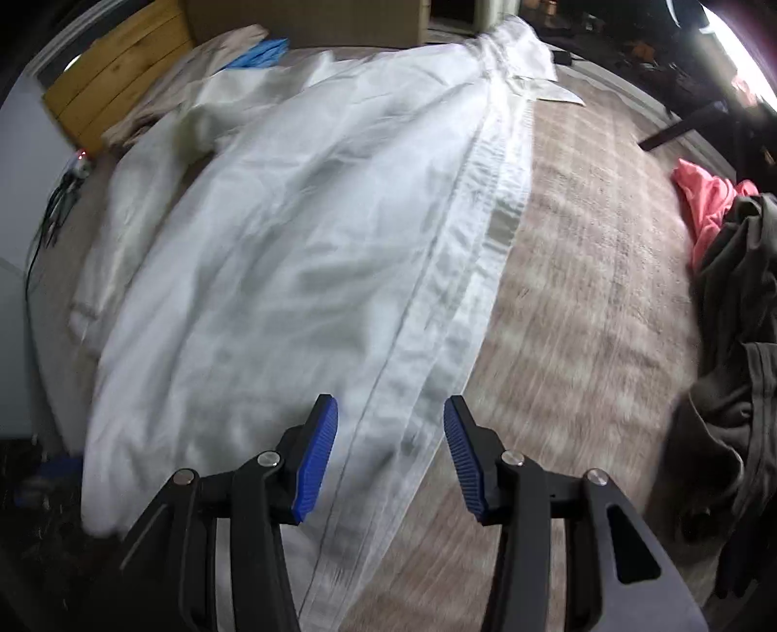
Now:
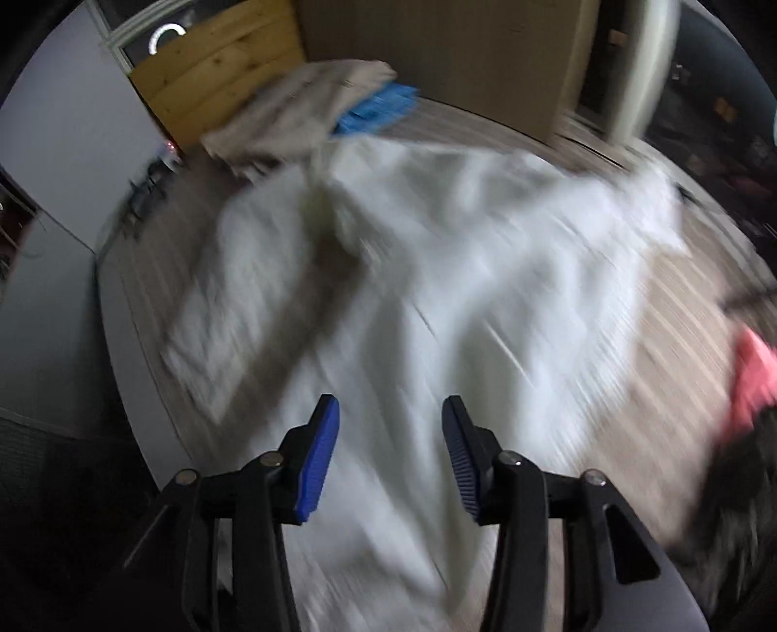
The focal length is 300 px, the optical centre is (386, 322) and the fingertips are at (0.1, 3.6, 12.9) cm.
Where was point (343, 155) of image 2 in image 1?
[207, 88]
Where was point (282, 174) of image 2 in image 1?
[158, 121]
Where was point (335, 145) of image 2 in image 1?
[202, 83]
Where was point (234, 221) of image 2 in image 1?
[121, 174]
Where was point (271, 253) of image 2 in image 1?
[148, 184]
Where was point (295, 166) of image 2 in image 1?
[170, 112]
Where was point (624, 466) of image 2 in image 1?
[590, 296]
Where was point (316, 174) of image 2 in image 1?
[185, 109]
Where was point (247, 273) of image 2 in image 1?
[129, 210]
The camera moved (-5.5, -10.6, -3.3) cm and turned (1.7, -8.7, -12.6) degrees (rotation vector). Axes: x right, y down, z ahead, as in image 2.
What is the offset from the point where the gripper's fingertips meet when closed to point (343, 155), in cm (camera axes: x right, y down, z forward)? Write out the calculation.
Match in image 1: (207, 88)
Lens distortion: too large to triangulate
Depth ≈ 26.0 cm
Right of the camera ≈ -4.3 cm
Down from the camera ≈ -16.4 cm
Offset = (right, down, depth) - fingertips = (-4.3, -16.4, 26.0) - (0.1, 3.6, 12.9) = (-4.4, -20.0, 13.1) cm
Between the fingers? no
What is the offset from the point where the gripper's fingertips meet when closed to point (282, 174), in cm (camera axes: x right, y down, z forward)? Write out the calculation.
Match in image 1: (158, 121)
Lens distortion: too large to triangulate
Depth ≈ 26.6 cm
Right of the camera ≈ -10.7 cm
Down from the camera ≈ -15.1 cm
Offset = (right, down, depth) - fingertips = (-10.7, -15.1, 26.6) - (0.1, 3.6, 12.9) = (-10.8, -18.7, 13.7) cm
Between the fingers? no
